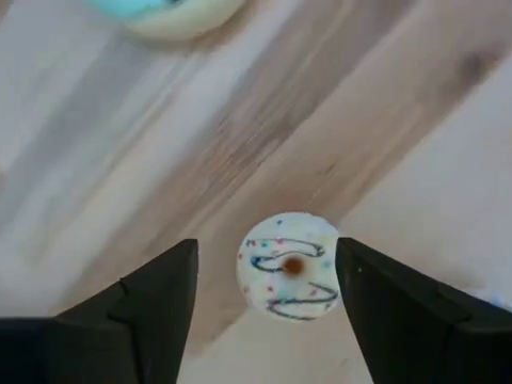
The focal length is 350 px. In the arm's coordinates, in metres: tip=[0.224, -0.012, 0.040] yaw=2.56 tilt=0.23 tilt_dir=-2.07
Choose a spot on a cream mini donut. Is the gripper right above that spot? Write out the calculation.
Cream mini donut: pixel (289, 280)
Spot straight below the gripper: (263, 229)
Gap right in the image ≈ 0.010 m
Gap up in the image ≈ -0.019 m
Image right, in the arm's axes = (cos(yaw), sin(yaw)) = (cos(2.56), sin(2.56)) = (-0.836, 0.549)
Image up, in the arm's axes = (-sin(yaw), cos(yaw)) = (-0.549, -0.836)
Move = gap right * image right + gap up * image up = 0.010 * (-0.836, 0.549) + (-0.019) * (-0.549, -0.836) = (0.002, 0.021) m
Goal = tip + move = (0.224, -0.012) + (0.002, 0.021) = (0.226, 0.009) m
Distance to move = sqrt(0.002^2 + 0.021^2) = 0.021 m
Lined up (within 0.02 m)? 0.021 >= 0.02, so no
